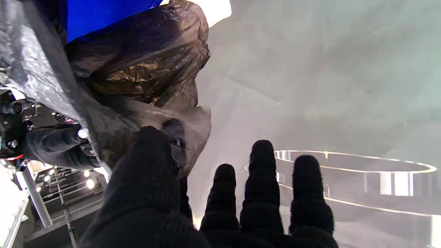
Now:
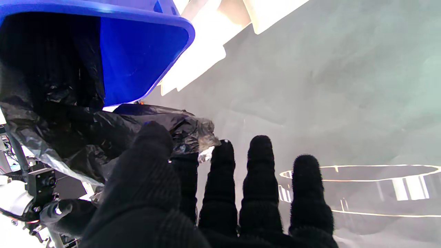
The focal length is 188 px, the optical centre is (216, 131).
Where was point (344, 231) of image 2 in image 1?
hidden
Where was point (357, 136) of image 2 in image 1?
[355, 125]
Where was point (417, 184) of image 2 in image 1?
[404, 181]
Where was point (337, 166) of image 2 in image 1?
[327, 153]
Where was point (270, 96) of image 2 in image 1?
[271, 69]
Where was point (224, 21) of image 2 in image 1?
out of view
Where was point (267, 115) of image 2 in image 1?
[265, 90]
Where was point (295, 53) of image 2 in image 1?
[308, 22]
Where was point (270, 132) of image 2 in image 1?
[266, 109]
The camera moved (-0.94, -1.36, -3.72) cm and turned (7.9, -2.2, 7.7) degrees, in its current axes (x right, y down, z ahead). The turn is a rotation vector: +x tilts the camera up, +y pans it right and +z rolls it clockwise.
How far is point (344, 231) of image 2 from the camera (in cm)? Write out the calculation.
In image 1: hidden, so can't triangulate
Depth by eye ~ 49.8 cm
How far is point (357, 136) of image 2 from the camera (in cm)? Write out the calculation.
In image 1: (355, 125)
Lens distortion: small
Corrected for the turn = (355, 125) rotated by (-7.9, 2.2, -7.7) degrees = (366, 131)
Shift in x = 366 - 357 = 9 px, too small to triangulate
Depth by eye ~ 45.2 cm
